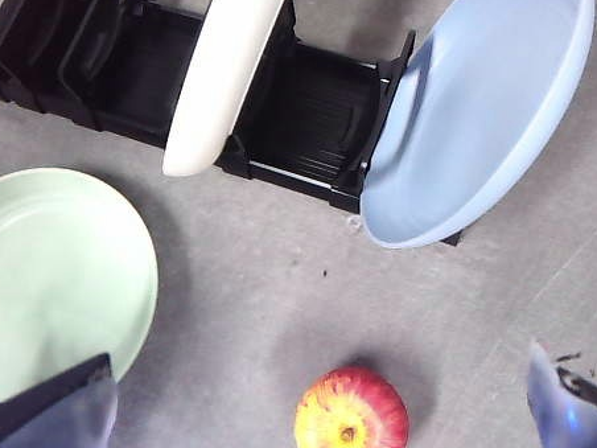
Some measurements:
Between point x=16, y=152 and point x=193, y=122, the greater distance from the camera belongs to point x=16, y=152.
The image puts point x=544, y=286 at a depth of 16.3 in.
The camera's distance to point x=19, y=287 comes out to 18.2 in.
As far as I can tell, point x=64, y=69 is 17.1 in from the camera.
